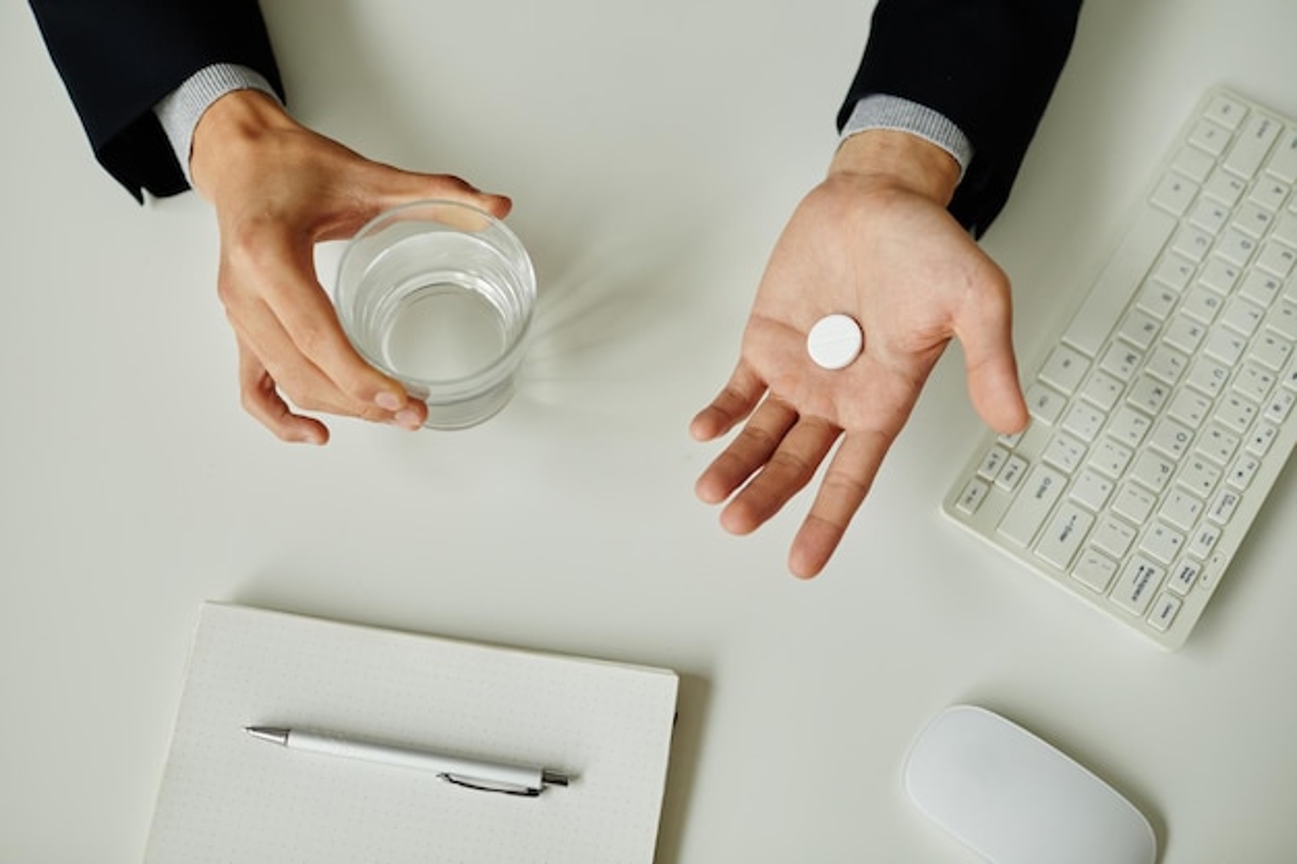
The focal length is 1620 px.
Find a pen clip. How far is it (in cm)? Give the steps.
Position in the image: (492, 786)
Opposite edges: (438, 775), (539, 792)
Span in pixels = sqrt((539 - 438)^2 + (792 - 775)^2) = 102 px
True span: about 4.1 cm
Distance from the camera = focal length * true span / span in pixels = 1620 * 4.1 / 102 = 65.1 cm
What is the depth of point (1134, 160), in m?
0.754
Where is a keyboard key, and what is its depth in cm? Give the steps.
Position in the image: (1032, 506)
Opposite edges: (1010, 539), (1055, 471)
Span in pixels = sqrt((1055 - 1010)^2 + (539 - 471)^2) = 82 px
True span: about 3.5 cm
Distance from the camera = focal length * true span / span in pixels = 1620 * 3.5 / 82 = 69.1 cm
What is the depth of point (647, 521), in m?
0.700
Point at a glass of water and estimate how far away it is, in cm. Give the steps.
Position in the image: (440, 305)
Opposite edges: (396, 208), (487, 417)
Span in pixels = sqrt((487 - 396)^2 + (417 - 208)^2) = 228 px
True span: about 10.0 cm
Distance from the camera = focal length * true span / span in pixels = 1620 * 10.0 / 228 = 71.1 cm
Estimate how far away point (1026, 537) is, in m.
0.688
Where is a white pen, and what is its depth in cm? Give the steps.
Position in the image: (415, 759)
Opposite edges: (245, 730), (564, 784)
Span in pixels = sqrt((564 - 245)^2 + (784 - 730)^2) = 324 px
True span: about 13.0 cm
Distance from the camera = focal length * true span / span in pixels = 1620 * 13.0 / 324 = 65.0 cm
